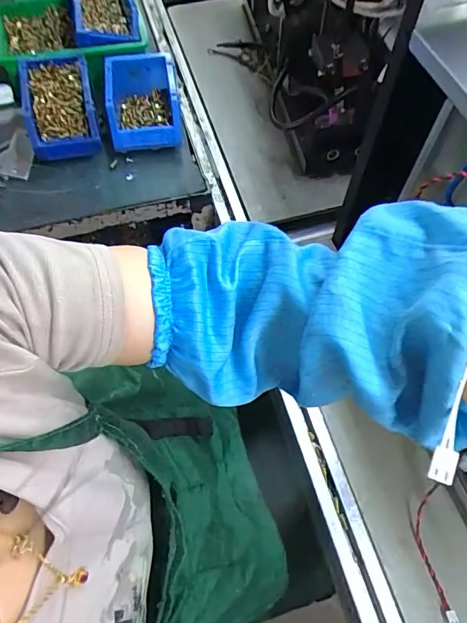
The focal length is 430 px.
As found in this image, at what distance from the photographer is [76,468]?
0.253m

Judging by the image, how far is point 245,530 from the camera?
1.883 feet

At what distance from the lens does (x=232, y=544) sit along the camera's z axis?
55.5cm

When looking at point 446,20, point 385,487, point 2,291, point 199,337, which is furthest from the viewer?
point 385,487

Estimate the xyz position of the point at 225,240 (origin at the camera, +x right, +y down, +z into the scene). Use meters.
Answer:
(-0.005, -0.045, 0.277)

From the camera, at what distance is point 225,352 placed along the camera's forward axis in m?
0.269

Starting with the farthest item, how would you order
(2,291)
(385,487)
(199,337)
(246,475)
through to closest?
(246,475)
(385,487)
(199,337)
(2,291)

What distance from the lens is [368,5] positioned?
23.45 inches

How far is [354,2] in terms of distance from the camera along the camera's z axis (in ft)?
1.933

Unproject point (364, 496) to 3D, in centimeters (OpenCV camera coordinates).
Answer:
(15.0, 21.0, 49.6)

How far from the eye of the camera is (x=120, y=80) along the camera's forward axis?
0.703m

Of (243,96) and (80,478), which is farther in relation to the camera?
(243,96)

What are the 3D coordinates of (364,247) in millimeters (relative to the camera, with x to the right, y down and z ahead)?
(71, -34, 236)

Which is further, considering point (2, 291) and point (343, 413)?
point (343, 413)

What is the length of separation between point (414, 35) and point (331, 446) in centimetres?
42.2

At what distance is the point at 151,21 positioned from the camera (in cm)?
86.6

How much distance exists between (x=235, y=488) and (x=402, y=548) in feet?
0.755

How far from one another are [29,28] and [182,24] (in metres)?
0.300

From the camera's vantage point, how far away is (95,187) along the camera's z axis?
0.663 m

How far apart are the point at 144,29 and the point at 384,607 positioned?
0.974 metres

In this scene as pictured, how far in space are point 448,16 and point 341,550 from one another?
531 millimetres

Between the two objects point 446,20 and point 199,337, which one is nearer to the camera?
point 199,337

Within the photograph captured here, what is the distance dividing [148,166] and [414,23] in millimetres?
437
